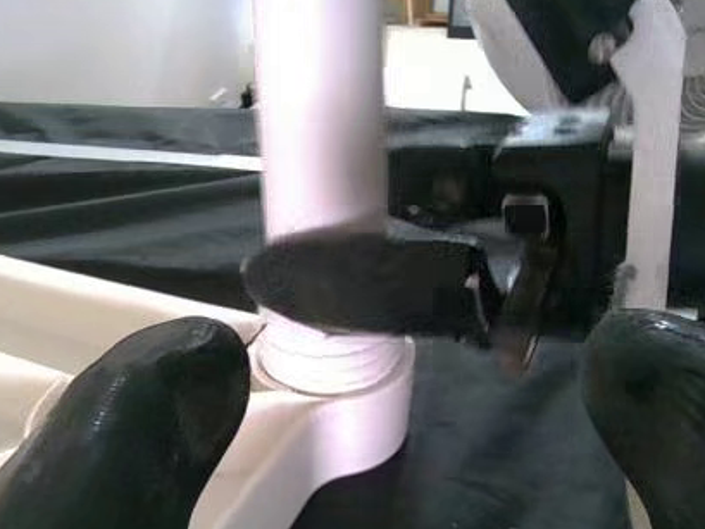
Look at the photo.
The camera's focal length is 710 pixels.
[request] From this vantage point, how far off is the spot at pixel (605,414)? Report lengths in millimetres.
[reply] The spot at pixel (605,414) sits about 94 mm away.
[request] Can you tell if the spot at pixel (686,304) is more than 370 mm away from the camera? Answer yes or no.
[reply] no
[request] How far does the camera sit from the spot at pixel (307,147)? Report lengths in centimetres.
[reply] Roughly 19.7 cm from the viewpoint.
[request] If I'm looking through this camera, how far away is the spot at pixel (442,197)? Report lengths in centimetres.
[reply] About 19.6 cm from the camera.
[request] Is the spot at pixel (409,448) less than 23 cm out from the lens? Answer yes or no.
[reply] no
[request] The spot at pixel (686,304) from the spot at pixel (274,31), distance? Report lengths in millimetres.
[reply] It's about 129 mm.
